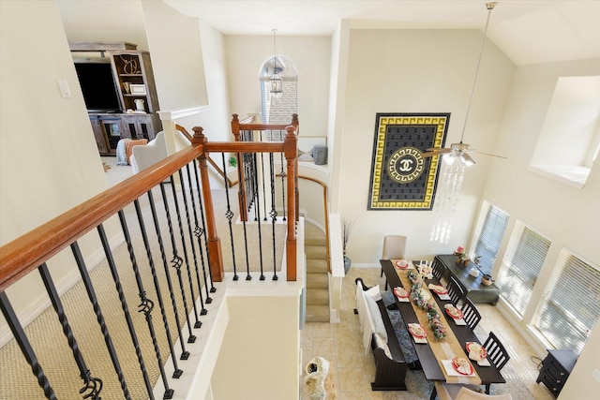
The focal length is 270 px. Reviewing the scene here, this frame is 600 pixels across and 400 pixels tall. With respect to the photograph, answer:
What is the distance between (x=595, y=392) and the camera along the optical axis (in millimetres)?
2969

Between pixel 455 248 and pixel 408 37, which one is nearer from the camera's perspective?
pixel 408 37

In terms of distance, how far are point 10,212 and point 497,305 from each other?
6.78m

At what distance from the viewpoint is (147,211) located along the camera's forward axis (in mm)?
3207

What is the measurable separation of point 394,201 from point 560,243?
264cm

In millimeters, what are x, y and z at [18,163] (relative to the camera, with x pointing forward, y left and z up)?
(1533, 1585, 206)

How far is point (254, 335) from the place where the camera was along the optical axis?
1991mm

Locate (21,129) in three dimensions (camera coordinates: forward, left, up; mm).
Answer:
(1551, 1588, 400)

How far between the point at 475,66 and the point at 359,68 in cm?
209

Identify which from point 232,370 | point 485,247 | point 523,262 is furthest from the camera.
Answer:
point 485,247

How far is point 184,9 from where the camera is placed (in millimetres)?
3879

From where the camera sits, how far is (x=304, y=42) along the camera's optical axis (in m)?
5.65

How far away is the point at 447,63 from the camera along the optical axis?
4.92 metres

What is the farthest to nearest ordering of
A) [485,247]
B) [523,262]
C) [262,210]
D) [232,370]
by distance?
1. [485,247]
2. [523,262]
3. [262,210]
4. [232,370]

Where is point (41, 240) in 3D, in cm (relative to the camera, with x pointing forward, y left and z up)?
(62, 59, -9)

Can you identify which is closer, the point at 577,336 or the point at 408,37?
the point at 577,336

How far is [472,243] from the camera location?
6.04 m

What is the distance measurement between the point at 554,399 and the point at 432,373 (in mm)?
1938

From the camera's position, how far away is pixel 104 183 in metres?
2.22

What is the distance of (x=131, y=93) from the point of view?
605cm

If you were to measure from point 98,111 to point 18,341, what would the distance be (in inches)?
280

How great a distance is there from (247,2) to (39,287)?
360cm

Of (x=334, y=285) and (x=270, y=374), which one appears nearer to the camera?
(x=270, y=374)
